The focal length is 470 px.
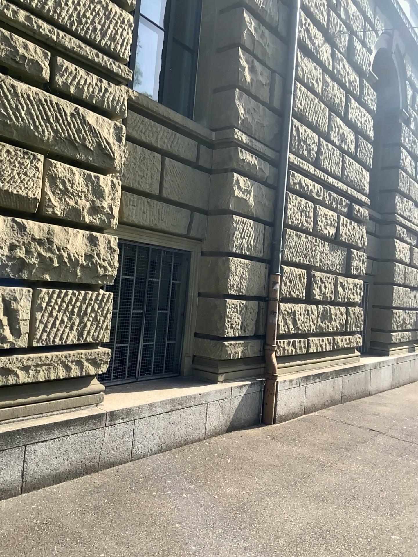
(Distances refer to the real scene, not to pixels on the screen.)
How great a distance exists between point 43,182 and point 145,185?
152 centimetres

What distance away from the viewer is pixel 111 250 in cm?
412

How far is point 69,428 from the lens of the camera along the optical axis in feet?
12.0

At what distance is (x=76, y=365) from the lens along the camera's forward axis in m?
3.87

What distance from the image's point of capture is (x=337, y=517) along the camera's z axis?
3512mm

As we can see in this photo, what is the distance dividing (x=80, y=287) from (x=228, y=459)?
2.14 metres

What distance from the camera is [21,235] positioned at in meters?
3.43

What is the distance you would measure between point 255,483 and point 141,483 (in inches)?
37.6

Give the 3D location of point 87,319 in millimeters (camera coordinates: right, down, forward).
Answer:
(-1026, 402, 3941)

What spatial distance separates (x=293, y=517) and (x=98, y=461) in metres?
1.65

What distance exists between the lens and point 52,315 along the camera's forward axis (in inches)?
145

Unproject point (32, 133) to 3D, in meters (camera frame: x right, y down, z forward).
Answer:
(-1.31, -1.04, 3.48)

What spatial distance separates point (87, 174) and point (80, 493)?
8.18 feet

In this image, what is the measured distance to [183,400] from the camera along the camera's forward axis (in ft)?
15.6

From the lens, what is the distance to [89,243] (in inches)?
155

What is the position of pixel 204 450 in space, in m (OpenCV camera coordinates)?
(-0.03, 1.77, 4.62)

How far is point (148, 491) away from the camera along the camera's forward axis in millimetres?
3561
